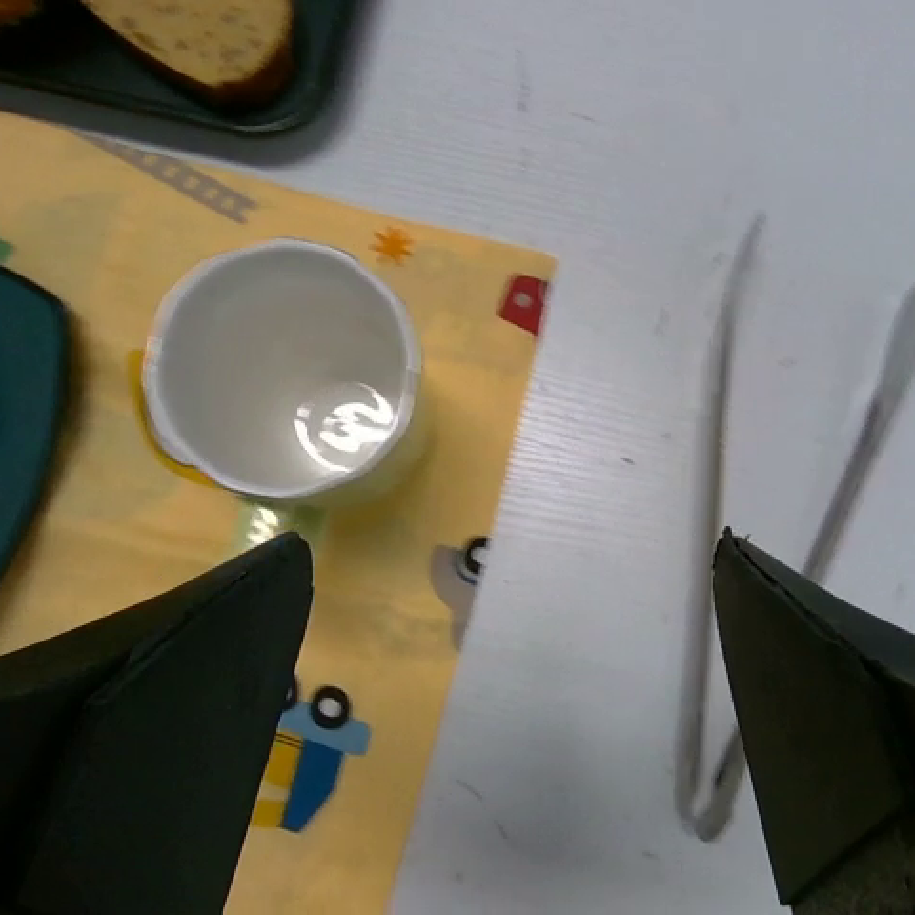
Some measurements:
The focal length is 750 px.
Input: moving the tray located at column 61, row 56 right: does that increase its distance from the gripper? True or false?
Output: False
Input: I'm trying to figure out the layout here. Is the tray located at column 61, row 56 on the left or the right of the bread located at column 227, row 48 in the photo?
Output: left
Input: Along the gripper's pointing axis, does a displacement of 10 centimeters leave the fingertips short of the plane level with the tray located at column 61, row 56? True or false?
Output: True
